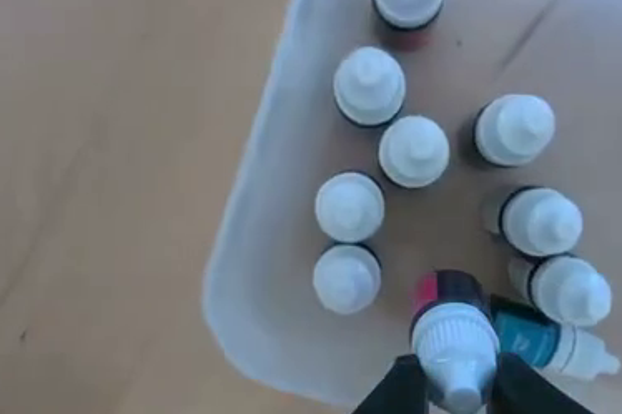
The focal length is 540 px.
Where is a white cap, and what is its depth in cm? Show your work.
Location: (368, 80)
Edge pixels: (343, 113), (395, 62)
Apparent size = sqrt((395 - 343)^2 + (113 - 62)^2) = 73 px
Real size: about 1.8 cm
Distance = focal length * real size / apparent size = 540 * 1.8 / 73 = 13.3 cm
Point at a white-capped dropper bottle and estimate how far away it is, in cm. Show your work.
Location: (348, 265)
Edge pixels: (346, 245), (346, 313)
Apparent size = 313 - 245 = 68 px
Real size: about 1.7 cm
Distance = focal length * real size / apparent size = 540 * 1.7 / 68 = 13.5 cm
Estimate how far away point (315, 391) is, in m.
0.176
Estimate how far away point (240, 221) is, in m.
0.165
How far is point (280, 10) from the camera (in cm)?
15.5
